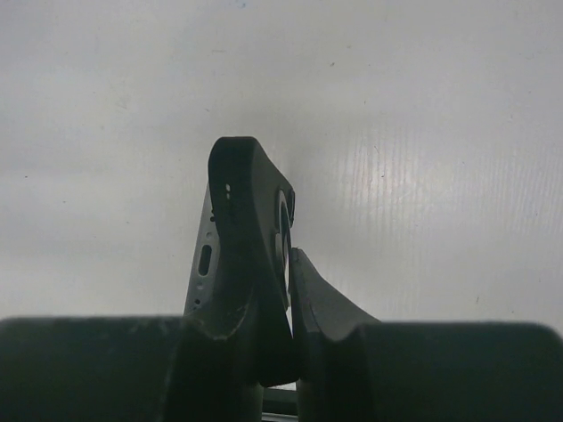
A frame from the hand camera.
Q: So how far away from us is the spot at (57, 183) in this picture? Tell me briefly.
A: 28 cm.
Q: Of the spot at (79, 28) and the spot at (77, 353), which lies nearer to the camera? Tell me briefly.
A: I'd say the spot at (77, 353).
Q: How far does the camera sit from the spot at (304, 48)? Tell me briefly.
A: Close to 25 cm.
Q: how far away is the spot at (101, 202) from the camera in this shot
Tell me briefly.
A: The depth is 28 cm.
